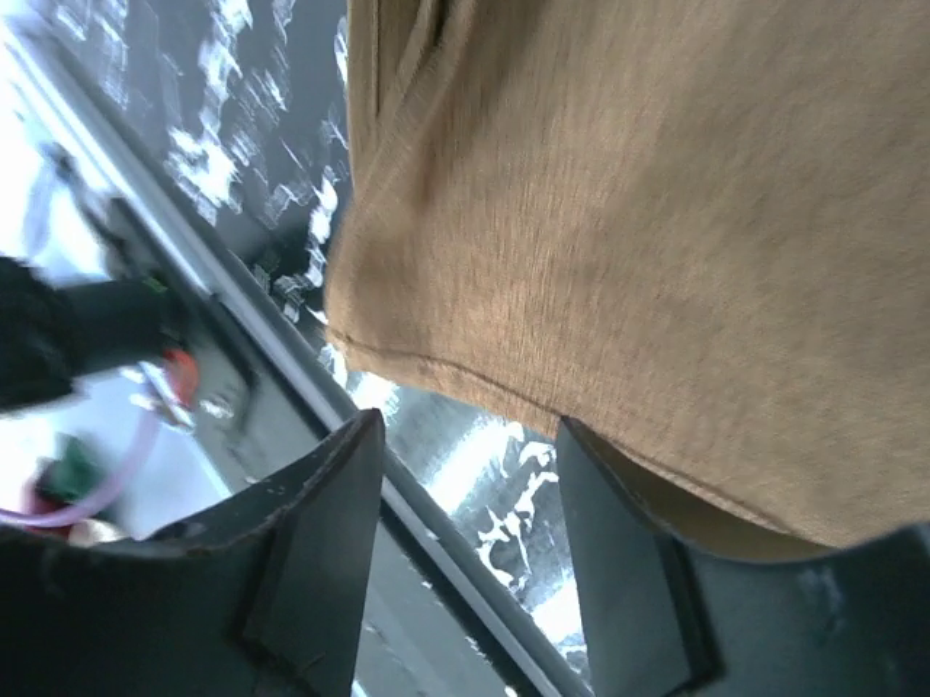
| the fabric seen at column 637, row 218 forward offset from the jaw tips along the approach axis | 5.8 cm |
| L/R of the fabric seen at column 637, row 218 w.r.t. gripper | Right |
